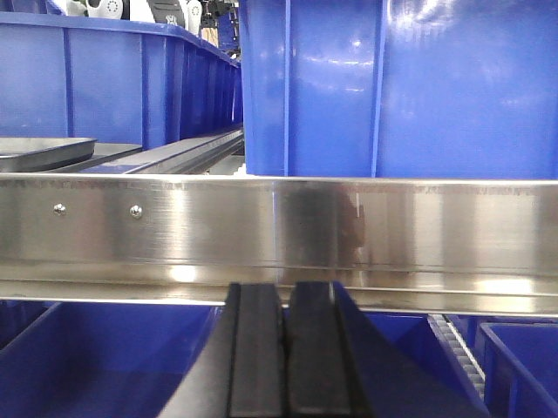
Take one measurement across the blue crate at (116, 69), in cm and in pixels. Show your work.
Actual size ≈ 14.9 cm
Edges: (111, 141), (121, 21)
Apparent size = sqrt((121 - 111)^2 + (141 - 21)^2) = 120 px
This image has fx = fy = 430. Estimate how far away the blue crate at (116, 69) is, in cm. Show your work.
Depth = focal length * actual size / apparent size = 430 * 14.9 / 120 = 53.4 cm
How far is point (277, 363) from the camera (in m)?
0.082
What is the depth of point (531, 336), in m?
0.834
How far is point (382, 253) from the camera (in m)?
0.311
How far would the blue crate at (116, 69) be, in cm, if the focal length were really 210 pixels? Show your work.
Depth = focal length * actual size / apparent size = 210 * 14.9 / 120 = 26.1 cm
